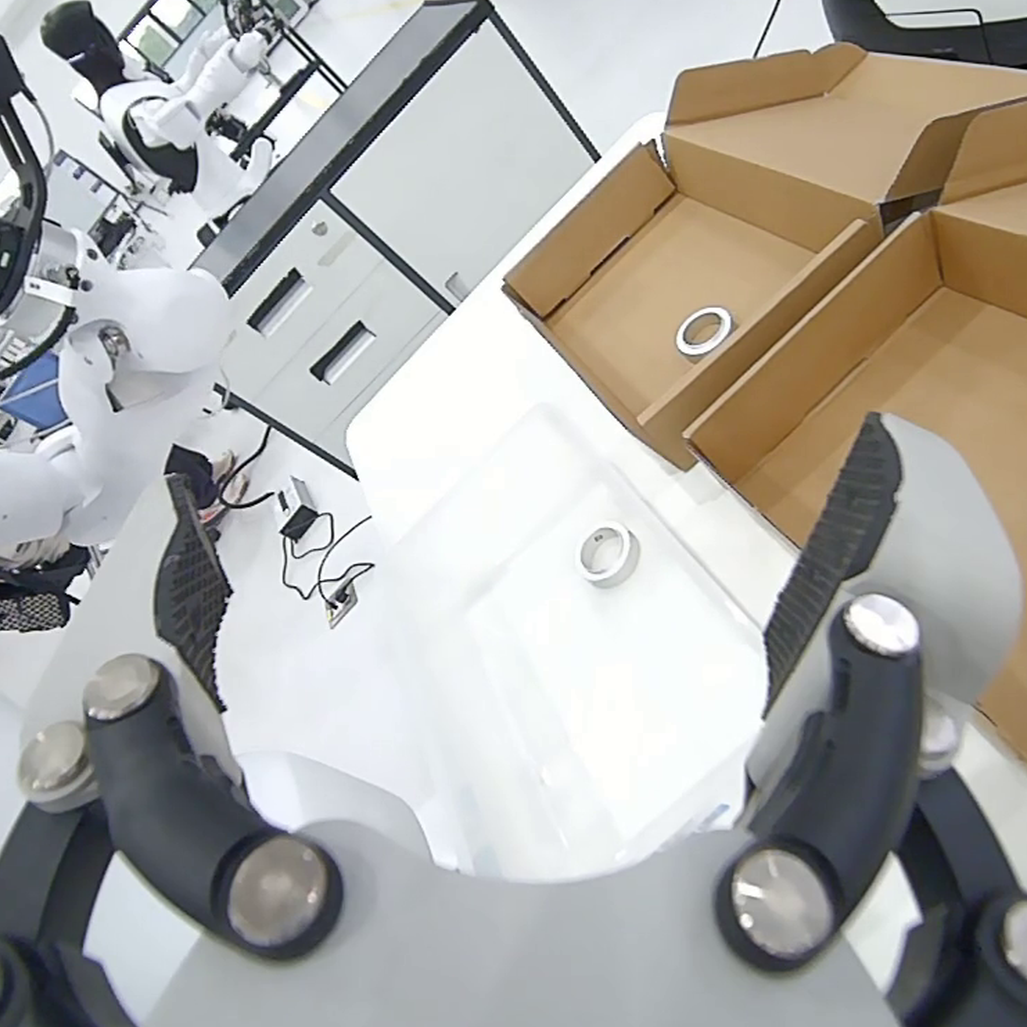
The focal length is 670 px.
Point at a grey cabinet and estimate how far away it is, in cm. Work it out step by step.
Pixel: (405, 193)
Opposite edges: (241, 404), (523, 50)
Span in pixels = √((523 − 241)² + (404 − 50)²) = 453 px
True span ≈ 69.3 cm
Depth = focal length × true span ÷ span in pixels = 670 × 69.3 ÷ 453 = 102.5 cm
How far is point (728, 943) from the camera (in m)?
0.06
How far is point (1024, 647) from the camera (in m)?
0.32
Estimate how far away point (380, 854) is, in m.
0.06
